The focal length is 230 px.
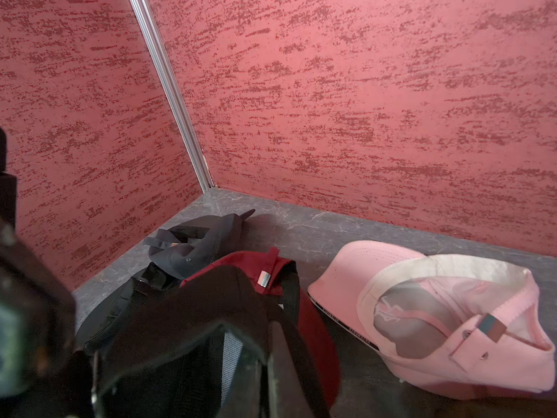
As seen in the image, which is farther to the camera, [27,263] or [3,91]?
[3,91]

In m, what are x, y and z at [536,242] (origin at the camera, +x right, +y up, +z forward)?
(0.413, -0.051, 0.402)

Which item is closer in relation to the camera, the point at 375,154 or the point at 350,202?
the point at 375,154

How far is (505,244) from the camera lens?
1.407 ft

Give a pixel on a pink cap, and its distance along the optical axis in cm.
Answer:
(441,318), 33.8 cm

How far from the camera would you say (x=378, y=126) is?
438mm

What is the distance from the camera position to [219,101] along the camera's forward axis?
631 mm

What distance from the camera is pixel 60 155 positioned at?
1.717ft

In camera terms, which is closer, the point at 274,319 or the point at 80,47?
the point at 274,319

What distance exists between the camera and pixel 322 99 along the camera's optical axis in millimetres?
469

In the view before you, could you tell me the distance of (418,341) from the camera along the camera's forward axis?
12.60 inches

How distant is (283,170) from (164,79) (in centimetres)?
43.9

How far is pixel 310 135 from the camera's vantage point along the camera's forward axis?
20.78 inches

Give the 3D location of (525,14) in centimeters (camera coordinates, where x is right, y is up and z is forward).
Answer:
(28.3, 20.8, 28.2)

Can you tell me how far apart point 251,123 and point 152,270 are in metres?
0.40

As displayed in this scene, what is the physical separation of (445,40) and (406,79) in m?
0.06

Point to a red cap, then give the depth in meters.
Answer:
(315,326), 0.343 meters

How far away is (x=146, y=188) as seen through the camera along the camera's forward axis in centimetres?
70.6

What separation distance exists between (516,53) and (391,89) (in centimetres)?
14.1
